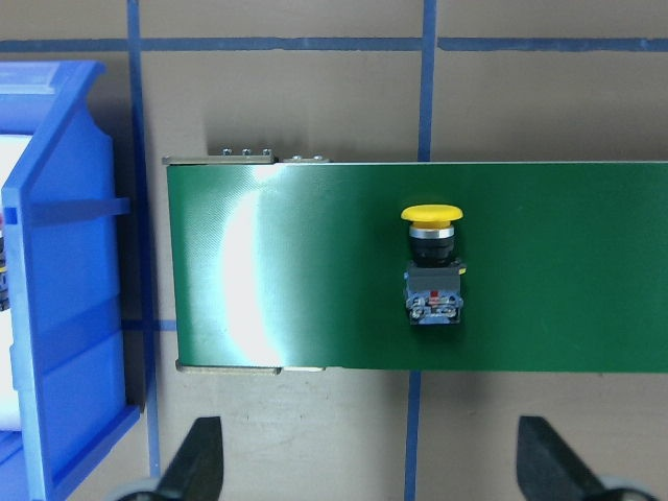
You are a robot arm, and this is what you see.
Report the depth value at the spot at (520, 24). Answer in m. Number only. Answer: 0.380
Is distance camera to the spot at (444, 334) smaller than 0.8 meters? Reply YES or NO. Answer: YES
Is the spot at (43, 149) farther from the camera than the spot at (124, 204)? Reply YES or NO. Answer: NO
